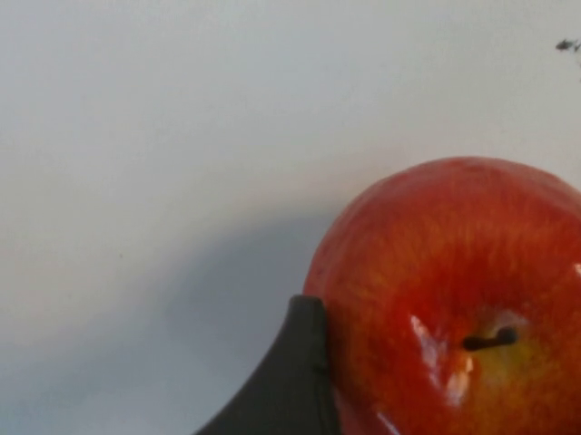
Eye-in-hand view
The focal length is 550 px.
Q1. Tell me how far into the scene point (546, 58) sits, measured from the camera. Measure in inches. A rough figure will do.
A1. 7

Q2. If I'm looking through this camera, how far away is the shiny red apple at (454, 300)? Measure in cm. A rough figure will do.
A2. 10

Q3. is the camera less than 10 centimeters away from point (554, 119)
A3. No.

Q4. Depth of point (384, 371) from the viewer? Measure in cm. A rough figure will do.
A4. 9

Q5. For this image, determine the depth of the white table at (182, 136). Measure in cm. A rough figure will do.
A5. 18

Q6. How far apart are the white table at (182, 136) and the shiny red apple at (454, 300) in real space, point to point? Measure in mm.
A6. 117

